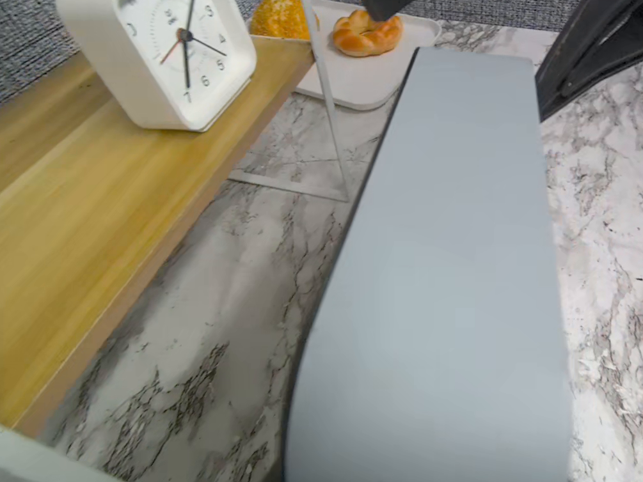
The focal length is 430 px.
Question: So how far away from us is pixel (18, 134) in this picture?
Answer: I'd say 32.9 cm.

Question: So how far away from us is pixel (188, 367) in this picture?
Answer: I'd say 37.7 cm.

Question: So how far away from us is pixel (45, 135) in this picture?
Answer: I'd say 32.1 cm.

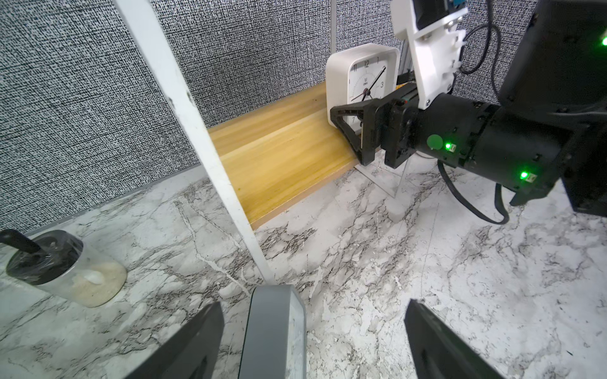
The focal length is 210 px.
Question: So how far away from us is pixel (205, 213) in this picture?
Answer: I'd say 41.9 cm.

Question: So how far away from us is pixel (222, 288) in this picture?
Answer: I'd say 32.7 cm.

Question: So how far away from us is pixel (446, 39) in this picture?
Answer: I'd say 17.9 cm.

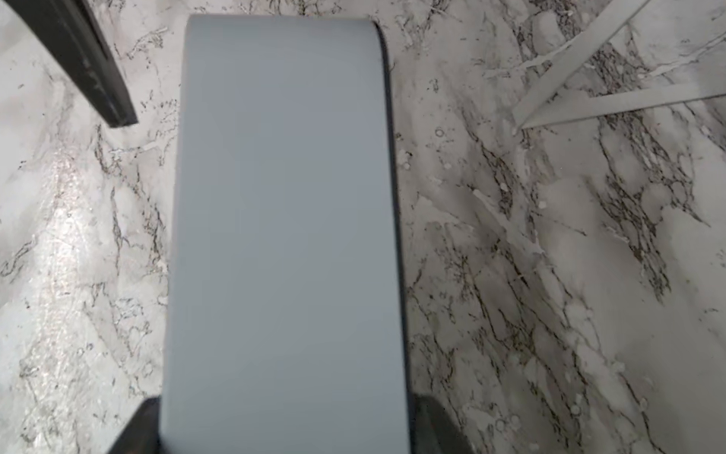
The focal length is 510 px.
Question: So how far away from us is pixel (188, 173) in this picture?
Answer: I'd say 9.5 cm.

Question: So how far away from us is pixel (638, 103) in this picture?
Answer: I'd say 36.4 cm.

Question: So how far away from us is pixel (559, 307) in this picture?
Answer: I'd say 31.8 cm.

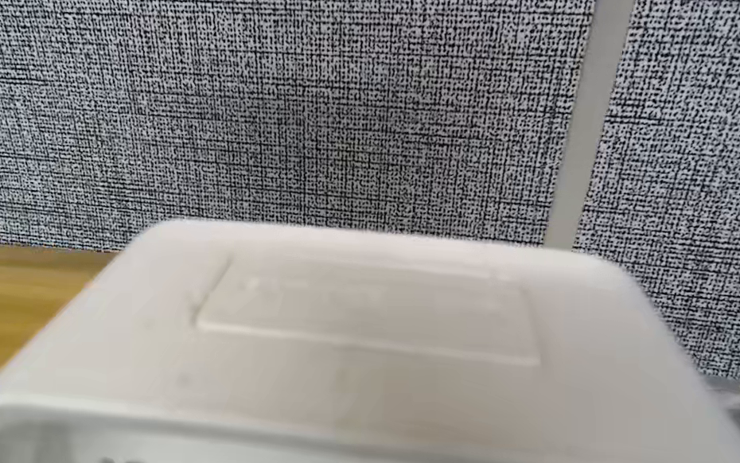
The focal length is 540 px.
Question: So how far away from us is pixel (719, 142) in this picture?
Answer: I'd say 39.2 cm.

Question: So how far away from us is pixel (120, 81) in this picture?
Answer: I'd say 44.4 cm.

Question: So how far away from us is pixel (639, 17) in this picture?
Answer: I'd say 36.6 cm.

